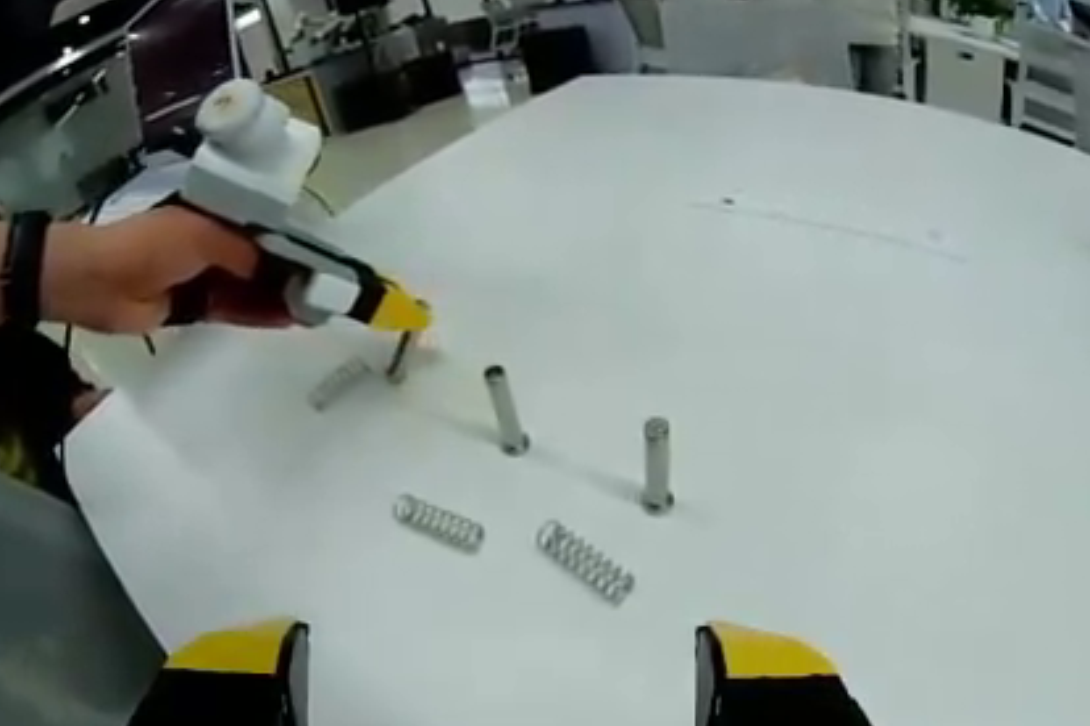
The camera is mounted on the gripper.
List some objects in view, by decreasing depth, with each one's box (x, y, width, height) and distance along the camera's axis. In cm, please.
1. metal spring: [308, 358, 63, 52]; 42.1 cm
2. metal pin: [484, 366, 45, 89]; 31.9 cm
3. metal spring: [392, 495, 92, 57]; 29.0 cm
4. metal pin: [640, 418, 34, 98]; 26.6 cm
5. metal spring: [537, 521, 98, 84]; 26.5 cm

